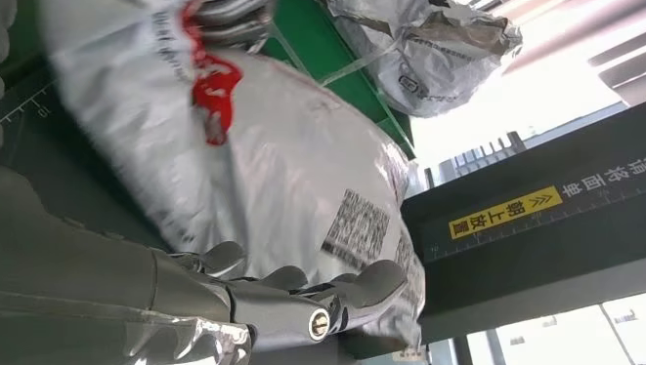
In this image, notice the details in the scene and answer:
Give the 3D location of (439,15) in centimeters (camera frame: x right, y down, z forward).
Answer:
(12.2, -17.7, 44.9)

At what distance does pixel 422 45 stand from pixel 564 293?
27.2cm

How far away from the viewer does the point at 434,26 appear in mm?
447

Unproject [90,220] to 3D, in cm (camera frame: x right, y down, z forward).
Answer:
(-12.3, 2.0, 21.2)

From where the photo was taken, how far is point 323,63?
1.717 feet

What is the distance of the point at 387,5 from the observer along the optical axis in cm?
47.1

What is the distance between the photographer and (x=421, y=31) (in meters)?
0.451

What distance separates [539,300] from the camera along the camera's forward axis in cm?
31.5

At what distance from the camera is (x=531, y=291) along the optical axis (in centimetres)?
31.1

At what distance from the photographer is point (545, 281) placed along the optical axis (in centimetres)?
30.8

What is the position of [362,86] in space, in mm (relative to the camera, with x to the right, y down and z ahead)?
(49, -124, 542)

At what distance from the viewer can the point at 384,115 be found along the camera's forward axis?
1.865 ft

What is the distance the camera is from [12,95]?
19.6 cm
